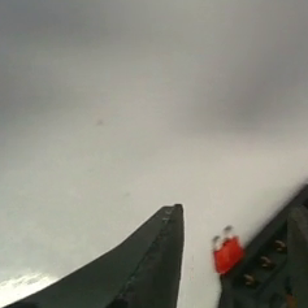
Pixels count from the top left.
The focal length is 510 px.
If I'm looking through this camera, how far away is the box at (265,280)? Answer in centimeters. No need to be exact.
around 26 cm
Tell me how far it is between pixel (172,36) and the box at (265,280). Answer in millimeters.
around 134 mm
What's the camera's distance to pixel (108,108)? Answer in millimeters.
around 196 mm
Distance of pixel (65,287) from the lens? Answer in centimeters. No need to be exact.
around 9 cm
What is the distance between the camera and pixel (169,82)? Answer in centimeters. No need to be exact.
around 21 cm
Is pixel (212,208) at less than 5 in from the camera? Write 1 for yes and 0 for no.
0
